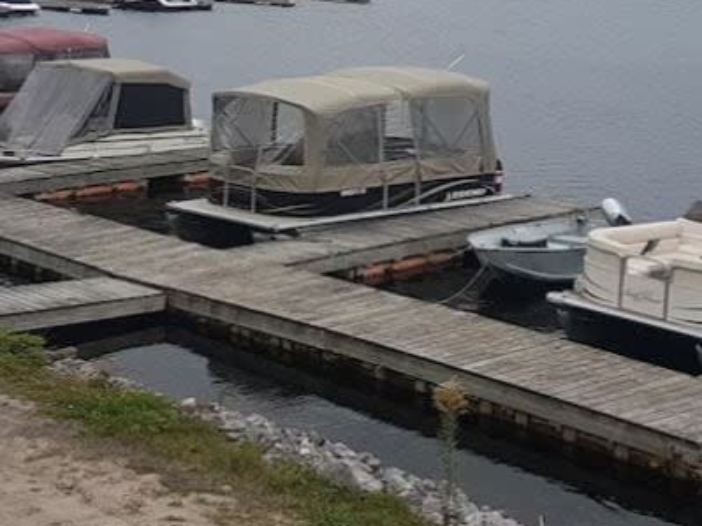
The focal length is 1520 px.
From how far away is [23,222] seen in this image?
2296 centimetres

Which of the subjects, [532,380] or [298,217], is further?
[298,217]

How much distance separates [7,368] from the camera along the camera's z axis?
1377cm

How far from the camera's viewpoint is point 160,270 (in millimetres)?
20364

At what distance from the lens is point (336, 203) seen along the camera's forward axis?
77.1 ft

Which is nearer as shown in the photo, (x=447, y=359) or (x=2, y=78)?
(x=447, y=359)

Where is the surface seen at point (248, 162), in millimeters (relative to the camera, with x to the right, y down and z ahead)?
(-1589, -1562, 23571)

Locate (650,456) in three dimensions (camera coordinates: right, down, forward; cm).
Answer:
(285, 184, 1475)

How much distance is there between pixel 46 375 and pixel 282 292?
20.1 ft

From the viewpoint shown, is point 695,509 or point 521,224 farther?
point 521,224

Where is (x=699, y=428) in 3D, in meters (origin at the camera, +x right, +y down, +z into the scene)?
(3.29, 1.56, 14.64)

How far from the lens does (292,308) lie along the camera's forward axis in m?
18.6

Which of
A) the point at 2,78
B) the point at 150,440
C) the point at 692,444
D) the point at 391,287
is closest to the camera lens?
the point at 150,440

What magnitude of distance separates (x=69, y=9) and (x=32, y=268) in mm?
59266

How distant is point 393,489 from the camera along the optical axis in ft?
38.8

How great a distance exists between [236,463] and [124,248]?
10405mm

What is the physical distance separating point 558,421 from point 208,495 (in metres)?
5.53

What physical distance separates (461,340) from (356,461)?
192 inches

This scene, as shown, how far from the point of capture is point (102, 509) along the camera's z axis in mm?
10386

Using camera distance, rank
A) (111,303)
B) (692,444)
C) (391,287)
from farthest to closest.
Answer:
1. (391,287)
2. (111,303)
3. (692,444)

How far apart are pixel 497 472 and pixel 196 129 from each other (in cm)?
1561

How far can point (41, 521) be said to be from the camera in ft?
33.1

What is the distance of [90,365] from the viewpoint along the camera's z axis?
1475cm
